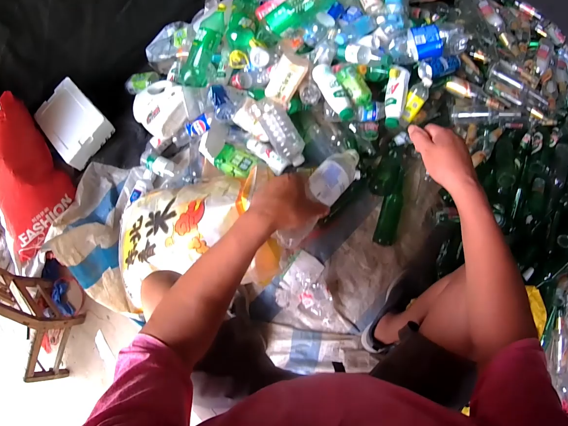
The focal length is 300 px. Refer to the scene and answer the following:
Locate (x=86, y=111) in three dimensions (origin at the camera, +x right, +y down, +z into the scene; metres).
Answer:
(-0.744, -0.352, 0.896)

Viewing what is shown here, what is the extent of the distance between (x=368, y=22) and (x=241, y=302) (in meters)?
0.954

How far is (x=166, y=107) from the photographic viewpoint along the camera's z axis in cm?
94.2

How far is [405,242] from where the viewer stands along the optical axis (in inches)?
35.93

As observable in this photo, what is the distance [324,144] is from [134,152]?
2.474 ft

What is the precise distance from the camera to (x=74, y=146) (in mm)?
900

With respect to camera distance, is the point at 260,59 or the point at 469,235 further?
the point at 260,59

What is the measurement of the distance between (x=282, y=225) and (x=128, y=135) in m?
0.985

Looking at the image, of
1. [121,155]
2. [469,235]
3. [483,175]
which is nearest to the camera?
[469,235]

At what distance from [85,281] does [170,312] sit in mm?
624

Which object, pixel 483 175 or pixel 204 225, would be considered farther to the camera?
pixel 483 175

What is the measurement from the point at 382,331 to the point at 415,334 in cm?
28.7

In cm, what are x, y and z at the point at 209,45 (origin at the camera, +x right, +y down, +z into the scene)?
(-26.5, -56.2, 89.3)

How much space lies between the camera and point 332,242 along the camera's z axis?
944 millimetres

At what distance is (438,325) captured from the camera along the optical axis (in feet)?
1.400

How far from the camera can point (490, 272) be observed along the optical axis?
320 millimetres

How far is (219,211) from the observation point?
0.672m

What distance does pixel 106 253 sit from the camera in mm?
935

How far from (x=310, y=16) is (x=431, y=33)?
389 mm

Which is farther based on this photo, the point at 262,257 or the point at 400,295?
the point at 400,295

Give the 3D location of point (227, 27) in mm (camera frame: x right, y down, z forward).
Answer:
(-211, -640, 898)

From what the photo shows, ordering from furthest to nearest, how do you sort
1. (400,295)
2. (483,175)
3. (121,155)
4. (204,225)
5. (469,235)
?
(121,155), (483,175), (400,295), (204,225), (469,235)

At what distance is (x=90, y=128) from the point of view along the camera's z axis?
0.907 meters
